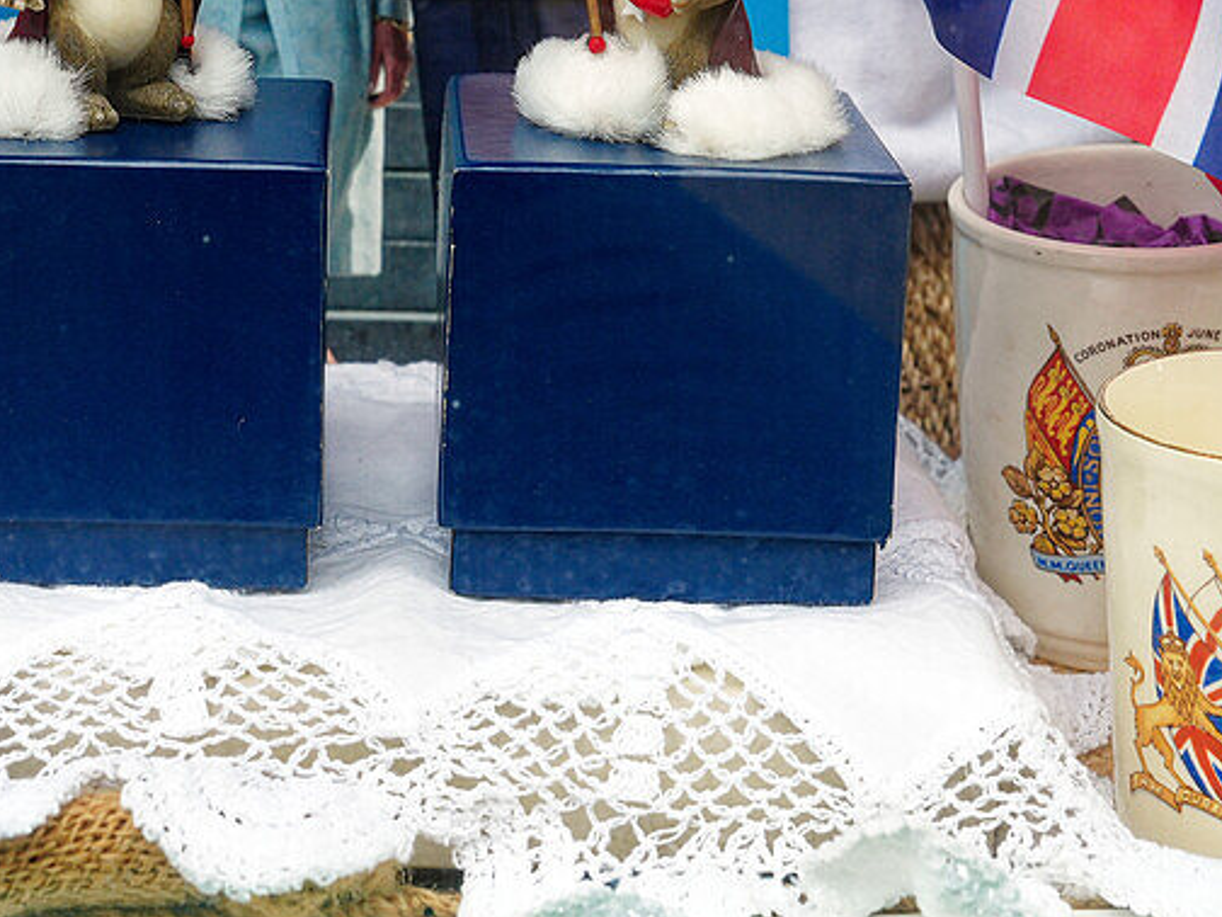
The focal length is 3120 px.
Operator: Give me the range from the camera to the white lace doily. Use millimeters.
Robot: 526
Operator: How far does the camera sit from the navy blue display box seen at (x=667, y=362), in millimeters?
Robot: 542
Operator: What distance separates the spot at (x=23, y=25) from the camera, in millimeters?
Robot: 564
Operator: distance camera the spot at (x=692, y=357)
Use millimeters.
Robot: 541
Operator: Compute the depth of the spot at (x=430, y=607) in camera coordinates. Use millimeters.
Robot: 552
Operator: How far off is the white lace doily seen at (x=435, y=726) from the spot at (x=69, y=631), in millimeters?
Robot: 66
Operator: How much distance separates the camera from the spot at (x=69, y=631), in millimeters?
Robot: 540
